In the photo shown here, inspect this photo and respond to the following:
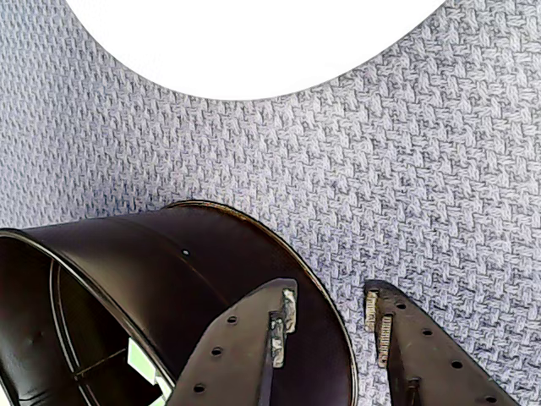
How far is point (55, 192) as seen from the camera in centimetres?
30.1

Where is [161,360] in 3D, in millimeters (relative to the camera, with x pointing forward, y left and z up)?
(120, 41, -46)

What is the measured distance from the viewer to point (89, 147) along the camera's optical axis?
0.865ft

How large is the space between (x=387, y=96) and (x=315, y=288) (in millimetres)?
87

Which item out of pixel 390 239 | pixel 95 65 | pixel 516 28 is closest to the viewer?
pixel 516 28

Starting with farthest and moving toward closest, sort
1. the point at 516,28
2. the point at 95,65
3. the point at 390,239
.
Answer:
the point at 95,65
the point at 390,239
the point at 516,28

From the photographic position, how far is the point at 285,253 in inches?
7.97

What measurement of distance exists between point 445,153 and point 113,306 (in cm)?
12.0

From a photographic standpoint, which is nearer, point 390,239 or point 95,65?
point 390,239

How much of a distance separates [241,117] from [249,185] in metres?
0.031

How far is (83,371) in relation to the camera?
24.0cm

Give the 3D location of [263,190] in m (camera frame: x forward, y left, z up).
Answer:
(0.204, 0.018, 0.004)

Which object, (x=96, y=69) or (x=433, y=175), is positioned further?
(x=96, y=69)

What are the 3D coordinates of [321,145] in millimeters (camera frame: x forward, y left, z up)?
(181, -7, 21)

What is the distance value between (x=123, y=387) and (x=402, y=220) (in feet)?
0.672

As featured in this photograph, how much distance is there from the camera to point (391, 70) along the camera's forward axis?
0.511 ft

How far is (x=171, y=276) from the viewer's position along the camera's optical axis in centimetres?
15.1

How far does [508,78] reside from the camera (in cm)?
13.3

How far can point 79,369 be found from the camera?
0.239m

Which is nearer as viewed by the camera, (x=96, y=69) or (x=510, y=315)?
(x=510, y=315)

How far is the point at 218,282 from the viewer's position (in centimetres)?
16.1

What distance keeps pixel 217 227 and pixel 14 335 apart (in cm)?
14.6

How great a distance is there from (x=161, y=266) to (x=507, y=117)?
0.416 feet
